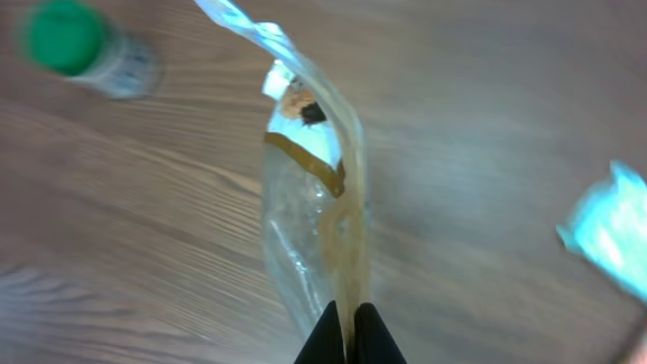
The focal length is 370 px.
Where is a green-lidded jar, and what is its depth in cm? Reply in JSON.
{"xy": [75, 44], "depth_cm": 31.2}
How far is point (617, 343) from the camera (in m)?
0.30
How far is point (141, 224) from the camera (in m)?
0.38
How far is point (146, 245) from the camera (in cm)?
37.3
